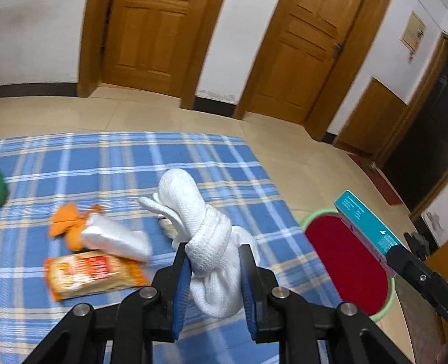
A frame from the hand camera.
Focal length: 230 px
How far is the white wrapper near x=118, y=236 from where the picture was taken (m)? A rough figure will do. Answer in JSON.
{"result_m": 0.2}
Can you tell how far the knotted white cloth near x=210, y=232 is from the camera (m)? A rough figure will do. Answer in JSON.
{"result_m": 0.1}
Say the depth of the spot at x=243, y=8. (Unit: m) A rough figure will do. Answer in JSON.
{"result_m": 1.3}
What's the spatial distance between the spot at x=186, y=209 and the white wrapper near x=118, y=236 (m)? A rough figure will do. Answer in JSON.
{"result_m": 0.1}
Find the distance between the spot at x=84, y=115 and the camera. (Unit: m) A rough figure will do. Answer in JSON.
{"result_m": 1.3}
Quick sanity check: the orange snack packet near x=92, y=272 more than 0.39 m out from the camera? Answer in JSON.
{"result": false}
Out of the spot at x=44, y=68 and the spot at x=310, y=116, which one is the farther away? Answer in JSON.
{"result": "spot at x=310, y=116"}
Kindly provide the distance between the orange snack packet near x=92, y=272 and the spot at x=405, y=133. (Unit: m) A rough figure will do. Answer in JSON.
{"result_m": 3.1}
